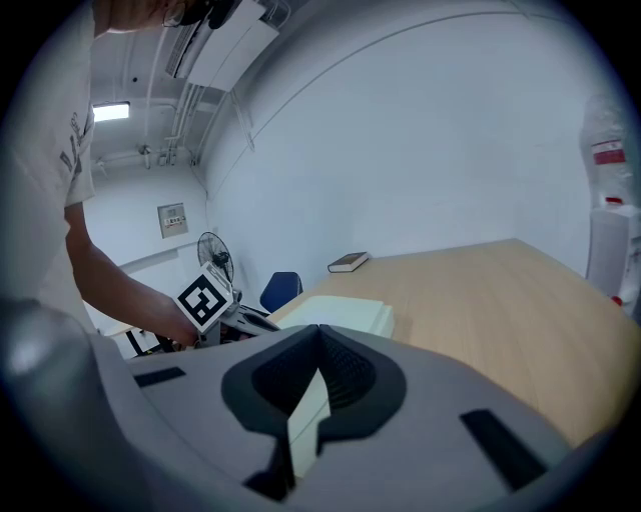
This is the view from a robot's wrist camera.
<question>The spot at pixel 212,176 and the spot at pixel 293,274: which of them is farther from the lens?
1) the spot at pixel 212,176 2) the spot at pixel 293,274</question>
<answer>1</answer>
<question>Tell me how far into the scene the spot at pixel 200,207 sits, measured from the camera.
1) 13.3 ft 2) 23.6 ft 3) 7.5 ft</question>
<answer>3</answer>
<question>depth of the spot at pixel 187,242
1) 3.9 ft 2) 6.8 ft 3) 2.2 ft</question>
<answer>2</answer>
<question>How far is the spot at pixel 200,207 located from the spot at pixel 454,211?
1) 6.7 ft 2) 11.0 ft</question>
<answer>2</answer>
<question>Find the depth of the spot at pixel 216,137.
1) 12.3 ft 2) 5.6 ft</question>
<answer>2</answer>
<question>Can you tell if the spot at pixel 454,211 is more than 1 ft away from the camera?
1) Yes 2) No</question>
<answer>1</answer>
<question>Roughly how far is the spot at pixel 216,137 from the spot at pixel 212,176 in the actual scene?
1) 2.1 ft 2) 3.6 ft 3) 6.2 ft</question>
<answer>1</answer>
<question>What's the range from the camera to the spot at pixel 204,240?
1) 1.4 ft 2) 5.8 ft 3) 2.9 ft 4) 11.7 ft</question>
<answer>2</answer>
